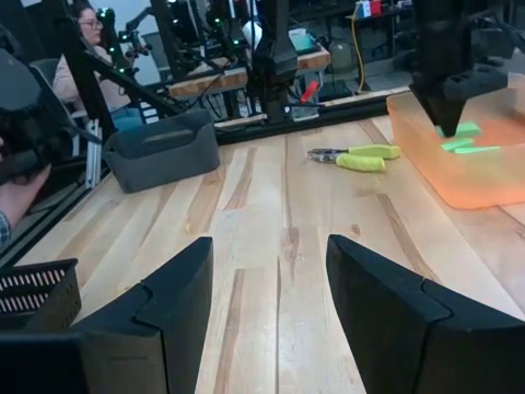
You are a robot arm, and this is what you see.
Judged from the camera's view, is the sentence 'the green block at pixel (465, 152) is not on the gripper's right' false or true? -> false
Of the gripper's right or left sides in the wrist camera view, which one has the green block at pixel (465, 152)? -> right
